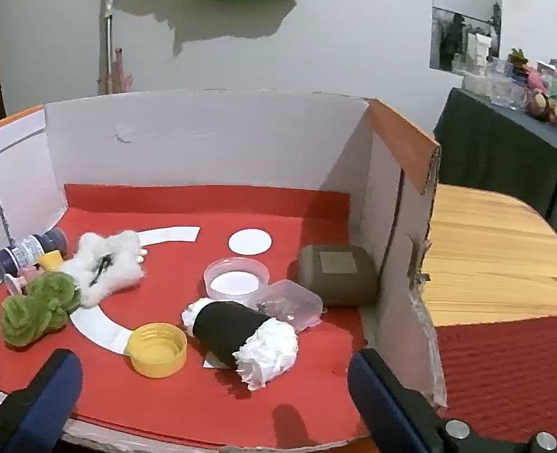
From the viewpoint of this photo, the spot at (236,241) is 27.2 cm away.
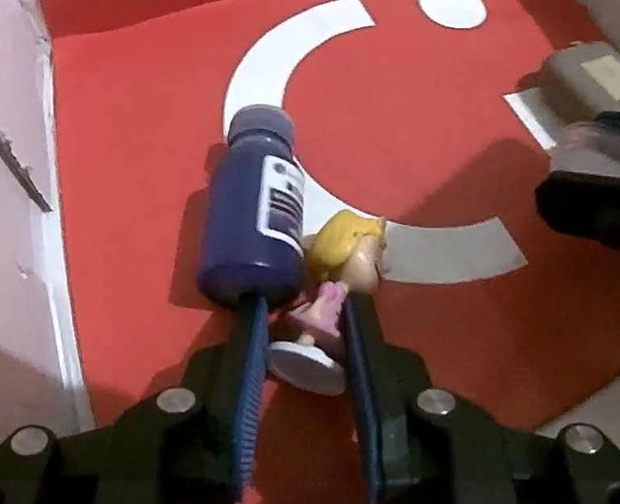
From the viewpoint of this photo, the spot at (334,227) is 12.7 cm away.
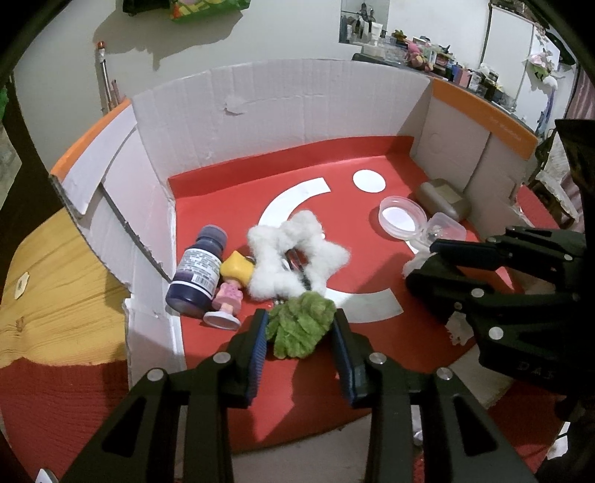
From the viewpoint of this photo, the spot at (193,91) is 11.9 cm away.
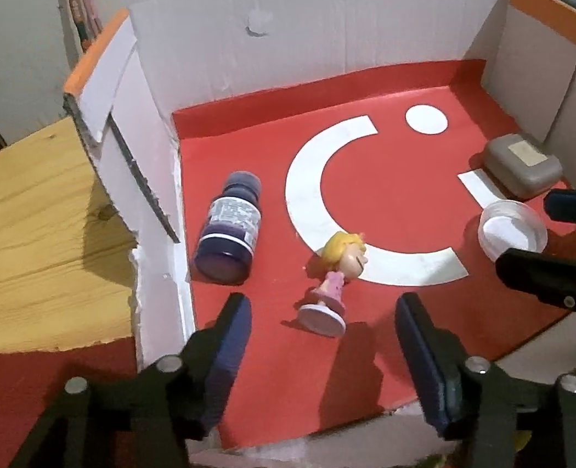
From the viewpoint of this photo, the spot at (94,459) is 5.2 cm away.
